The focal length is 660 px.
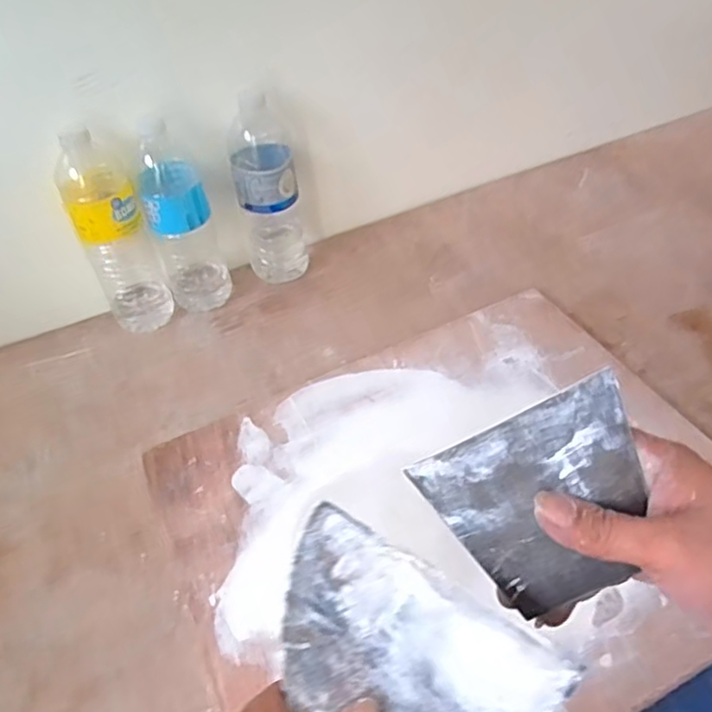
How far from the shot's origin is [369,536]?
30.8 centimetres

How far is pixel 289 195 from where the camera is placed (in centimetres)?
80.3

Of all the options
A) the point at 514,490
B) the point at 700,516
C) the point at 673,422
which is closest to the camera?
the point at 700,516

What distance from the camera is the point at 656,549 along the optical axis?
0.931 feet

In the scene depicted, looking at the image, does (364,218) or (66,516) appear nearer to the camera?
(66,516)

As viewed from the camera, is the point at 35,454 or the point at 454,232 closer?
the point at 35,454

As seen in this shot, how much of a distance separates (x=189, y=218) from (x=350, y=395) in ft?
0.90

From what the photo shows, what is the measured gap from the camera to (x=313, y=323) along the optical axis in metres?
0.82

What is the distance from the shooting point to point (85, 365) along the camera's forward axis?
79.6cm

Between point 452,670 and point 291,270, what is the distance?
65.6 centimetres

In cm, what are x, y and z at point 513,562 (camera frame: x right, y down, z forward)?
(7.8, 10.3, 32.8)

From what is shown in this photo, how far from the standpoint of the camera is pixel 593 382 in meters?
0.32

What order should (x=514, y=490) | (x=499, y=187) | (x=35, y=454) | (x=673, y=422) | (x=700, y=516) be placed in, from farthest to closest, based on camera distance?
(x=499, y=187) → (x=35, y=454) → (x=673, y=422) → (x=514, y=490) → (x=700, y=516)

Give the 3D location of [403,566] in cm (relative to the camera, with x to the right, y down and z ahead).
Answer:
(2.2, 9.8, 30.7)

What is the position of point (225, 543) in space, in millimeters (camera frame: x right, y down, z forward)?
(-118, 171, 598)

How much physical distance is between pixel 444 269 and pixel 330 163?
0.21 m

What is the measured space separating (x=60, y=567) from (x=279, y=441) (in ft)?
0.77

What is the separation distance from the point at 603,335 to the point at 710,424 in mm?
158

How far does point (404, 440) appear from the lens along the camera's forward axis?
66.8cm

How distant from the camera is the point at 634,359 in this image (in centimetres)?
73.6

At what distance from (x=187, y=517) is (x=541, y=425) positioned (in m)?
0.41

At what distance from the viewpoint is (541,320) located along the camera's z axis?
0.76 metres

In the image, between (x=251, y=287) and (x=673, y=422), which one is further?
(x=251, y=287)
